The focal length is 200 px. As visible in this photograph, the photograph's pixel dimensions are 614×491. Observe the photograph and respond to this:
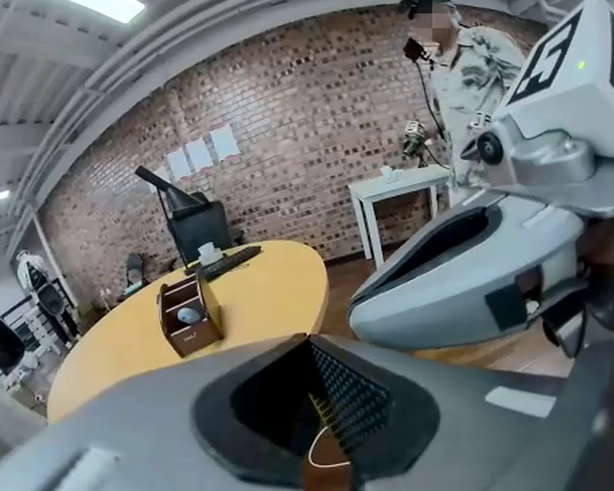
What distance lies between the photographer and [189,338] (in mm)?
360

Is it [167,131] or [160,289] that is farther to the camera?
[167,131]

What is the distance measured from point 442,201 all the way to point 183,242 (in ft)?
8.087

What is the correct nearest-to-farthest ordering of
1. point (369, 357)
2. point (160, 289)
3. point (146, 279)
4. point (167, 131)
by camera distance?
point (369, 357) < point (160, 289) < point (167, 131) < point (146, 279)

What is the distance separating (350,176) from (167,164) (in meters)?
1.876

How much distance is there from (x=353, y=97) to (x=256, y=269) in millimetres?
1726

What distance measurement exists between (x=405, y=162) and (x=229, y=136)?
1.673m

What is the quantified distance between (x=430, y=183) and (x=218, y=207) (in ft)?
5.483

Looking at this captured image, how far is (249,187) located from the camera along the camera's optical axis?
1864mm

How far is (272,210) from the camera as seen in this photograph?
6.370 feet

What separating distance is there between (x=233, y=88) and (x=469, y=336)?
220.0cm

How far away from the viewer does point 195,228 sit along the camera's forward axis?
1.606m

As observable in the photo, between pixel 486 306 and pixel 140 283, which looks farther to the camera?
pixel 140 283

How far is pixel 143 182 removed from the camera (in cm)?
186.2

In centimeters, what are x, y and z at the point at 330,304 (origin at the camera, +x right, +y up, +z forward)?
(18.7, -47.4, 158.4)

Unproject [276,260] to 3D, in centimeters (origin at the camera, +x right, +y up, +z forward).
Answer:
(-10.7, -5.3, 71.0)

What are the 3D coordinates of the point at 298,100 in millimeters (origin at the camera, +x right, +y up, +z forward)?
(-76, 1283, 1550)

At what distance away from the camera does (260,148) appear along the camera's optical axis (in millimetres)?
1724

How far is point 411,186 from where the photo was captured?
123.0 centimetres

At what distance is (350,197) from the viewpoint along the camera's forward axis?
186.3 cm

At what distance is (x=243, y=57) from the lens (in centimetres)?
139.6

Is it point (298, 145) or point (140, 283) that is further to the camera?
point (140, 283)

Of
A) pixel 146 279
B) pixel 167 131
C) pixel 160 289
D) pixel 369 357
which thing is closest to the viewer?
pixel 369 357
